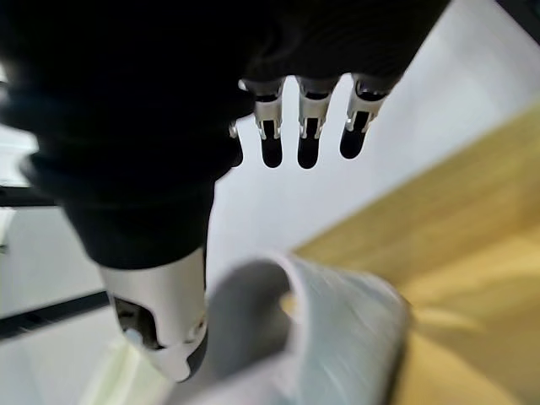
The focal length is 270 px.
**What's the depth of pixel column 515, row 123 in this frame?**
Looks like 190 mm.

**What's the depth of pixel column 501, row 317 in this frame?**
Looks like 163 mm.

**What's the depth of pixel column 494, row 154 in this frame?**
Looks like 196 mm.

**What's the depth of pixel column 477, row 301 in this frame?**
Looks like 188 mm.

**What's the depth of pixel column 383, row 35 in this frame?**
Looks like 63 mm.

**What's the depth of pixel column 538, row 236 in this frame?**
Looks like 181 mm.

